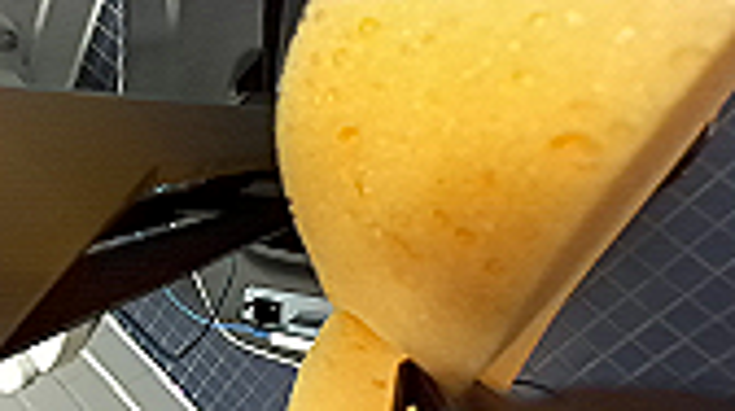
The camera's distance to the spot at (312, 303) comes out to 43.5 centimeters.
From the viewpoint of this photo, the spot at (264, 80) is 44.7 centimeters away.
The distance between the lens and the spot at (220, 282) is 47.4 centimeters.
Going straight from the spot at (150, 80) to the spot at (199, 28) covers 9.7 centimeters.
distance from the spot at (185, 59) to the spot at (264, 80) is roughly 11.9 centimeters
The z-distance from the camera to the spot at (150, 80) is 49.8 centimeters.
The spot at (199, 28) lies at roughly 47.0 centimeters from the camera.
